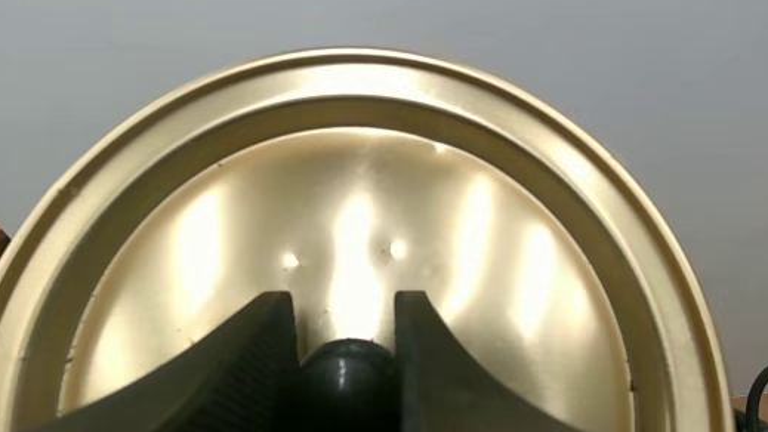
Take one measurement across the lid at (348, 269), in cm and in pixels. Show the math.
Actual size ≈ 16.3 cm
Edge pixels: (17, 238), (703, 303)
Size in pixels = √((703 − 17)² + (303 − 238)²) = 689 px
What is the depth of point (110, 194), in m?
0.144
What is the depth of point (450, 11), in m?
0.420
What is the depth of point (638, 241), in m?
0.138
